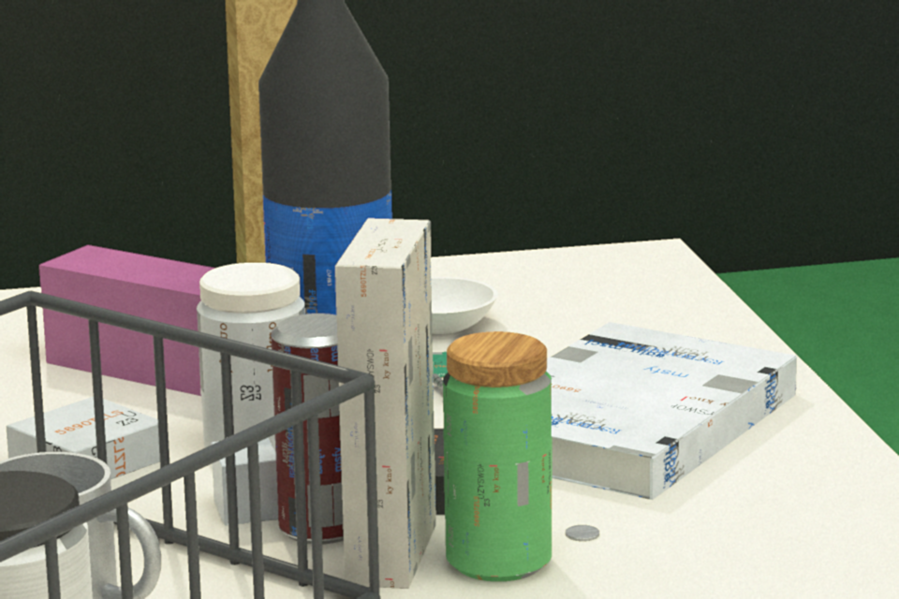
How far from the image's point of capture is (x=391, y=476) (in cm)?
144.2

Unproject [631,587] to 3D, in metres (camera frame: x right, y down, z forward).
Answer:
(0.107, 0.169, 1.461)

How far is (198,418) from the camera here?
1733mm

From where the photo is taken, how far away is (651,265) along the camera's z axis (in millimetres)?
2050

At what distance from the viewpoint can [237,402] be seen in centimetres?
163.0

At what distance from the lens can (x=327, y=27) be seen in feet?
5.425

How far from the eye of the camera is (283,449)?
59.56 inches

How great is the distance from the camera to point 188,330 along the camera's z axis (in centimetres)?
147.2

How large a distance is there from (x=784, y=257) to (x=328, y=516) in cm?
307.8

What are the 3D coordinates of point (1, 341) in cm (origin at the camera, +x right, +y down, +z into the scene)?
(-34.0, 3.2, 189.5)

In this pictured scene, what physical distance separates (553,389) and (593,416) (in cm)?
5.6

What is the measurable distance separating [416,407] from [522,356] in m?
0.074

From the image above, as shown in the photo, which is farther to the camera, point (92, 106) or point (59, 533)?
point (92, 106)

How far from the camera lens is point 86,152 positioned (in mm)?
4159

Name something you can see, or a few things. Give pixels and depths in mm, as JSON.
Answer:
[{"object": "box", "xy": [403, 395], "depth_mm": 1424}, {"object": "jar", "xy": [497, 456], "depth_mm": 1439}]

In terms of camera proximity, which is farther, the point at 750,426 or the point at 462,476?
the point at 750,426

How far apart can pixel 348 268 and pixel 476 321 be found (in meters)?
0.492

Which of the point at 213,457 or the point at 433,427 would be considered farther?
the point at 433,427
